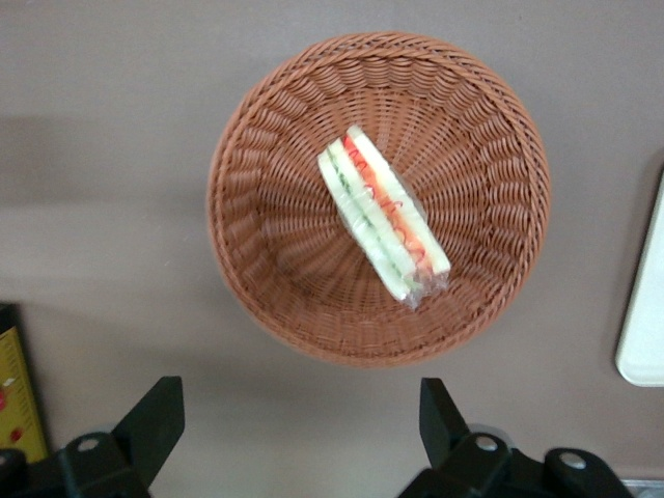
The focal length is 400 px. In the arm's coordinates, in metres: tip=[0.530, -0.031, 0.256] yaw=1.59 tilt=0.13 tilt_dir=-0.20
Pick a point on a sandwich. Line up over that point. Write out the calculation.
Sandwich: at (382, 213)
Where the gripper would land: (327, 236)
Error right in the picture ≈ 0.045 m
Error up in the picture ≈ 0.038 m
Picture right, in the arm's axes = (cos(yaw), sin(yaw)) = (cos(1.59), sin(1.59)) = (-0.019, 1.000)
Picture up, in the arm's axes = (-sin(yaw), cos(yaw)) = (-1.000, -0.019)
Move = error right × picture right + error up × picture up = 0.045 × (-0.019, 1.000) + 0.038 × (-1.000, -0.019) = (-0.039, 0.044) m
Goal = tip + move = (0.530, -0.031) + (-0.039, 0.044) = (0.491, 0.013) m
Distance to move = √((-0.039)² + 0.044²) = 0.059 m
Lined up already (within 0.02 m)? 0.059 ≥ 0.02, so no
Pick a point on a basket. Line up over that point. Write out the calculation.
Basket: at (259, 156)
Where the gripper would land: (327, 236)
Error right in the picture ≈ -0.060 m
Error up in the picture ≈ 0.076 m
Picture right, in the arm's axes = (cos(yaw), sin(yaw)) = (cos(1.59), sin(1.59)) = (-0.019, 1.000)
Picture up, in the arm's axes = (-sin(yaw), cos(yaw)) = (-1.000, -0.019)
Move = error right × picture right + error up × picture up = -0.060 × (-0.019, 1.000) + 0.076 × (-1.000, -0.019) = (-0.075, -0.061) m
Goal = tip + move = (0.530, -0.031) + (-0.075, -0.061) = (0.455, -0.092) m
Distance to move = √((-0.075)² + (-0.061)²) = 0.097 m
Lined up already (within 0.02 m)? 0.097 ≥ 0.02, so no
